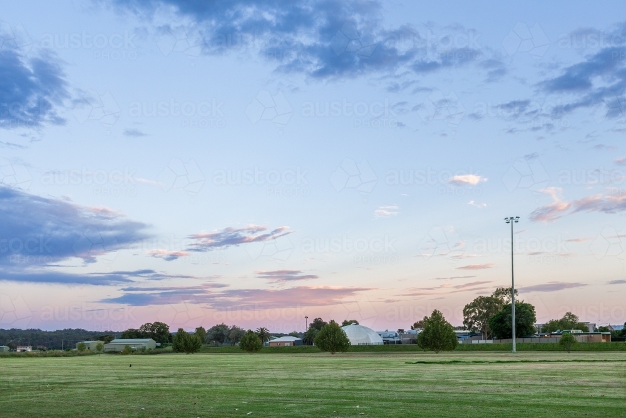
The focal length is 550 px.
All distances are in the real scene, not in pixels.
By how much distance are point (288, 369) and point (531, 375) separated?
717 inches

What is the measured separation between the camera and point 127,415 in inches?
600

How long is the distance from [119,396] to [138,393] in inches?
39.3

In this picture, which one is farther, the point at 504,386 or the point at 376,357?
the point at 376,357

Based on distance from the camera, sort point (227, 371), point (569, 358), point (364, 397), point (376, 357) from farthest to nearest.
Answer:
point (376, 357), point (569, 358), point (227, 371), point (364, 397)

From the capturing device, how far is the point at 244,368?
43094mm

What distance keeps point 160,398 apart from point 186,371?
2168 cm

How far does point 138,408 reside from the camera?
16609 mm

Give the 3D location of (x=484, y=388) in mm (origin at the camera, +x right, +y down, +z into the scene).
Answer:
(6625, 6903, 21266)

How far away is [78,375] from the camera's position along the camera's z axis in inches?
1486

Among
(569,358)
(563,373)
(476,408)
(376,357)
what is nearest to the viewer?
(476,408)

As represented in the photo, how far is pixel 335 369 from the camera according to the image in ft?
127

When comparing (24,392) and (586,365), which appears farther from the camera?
(586,365)

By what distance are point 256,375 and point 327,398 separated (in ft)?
52.6

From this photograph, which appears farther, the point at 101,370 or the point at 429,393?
the point at 101,370

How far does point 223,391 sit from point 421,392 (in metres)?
7.61

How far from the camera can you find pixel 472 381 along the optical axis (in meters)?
24.9

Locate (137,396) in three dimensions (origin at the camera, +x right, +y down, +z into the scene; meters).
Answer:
(-6.57, 7.00, 20.62)

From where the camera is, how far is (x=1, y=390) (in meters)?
24.8

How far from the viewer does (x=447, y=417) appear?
1393 cm

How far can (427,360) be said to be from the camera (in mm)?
52969

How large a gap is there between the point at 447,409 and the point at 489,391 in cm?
550

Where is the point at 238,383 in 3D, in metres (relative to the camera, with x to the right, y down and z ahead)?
(-3.56, 8.34, 26.44)
